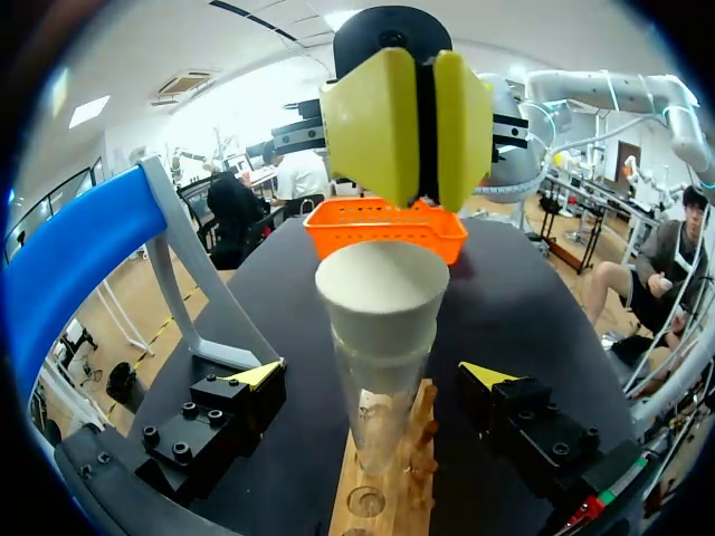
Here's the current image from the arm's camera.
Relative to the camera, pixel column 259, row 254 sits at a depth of 21 inches.
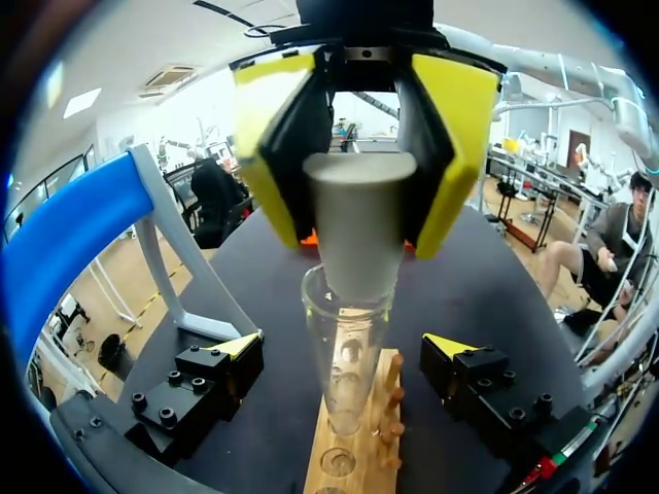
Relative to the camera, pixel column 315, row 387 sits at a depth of 9 inches.
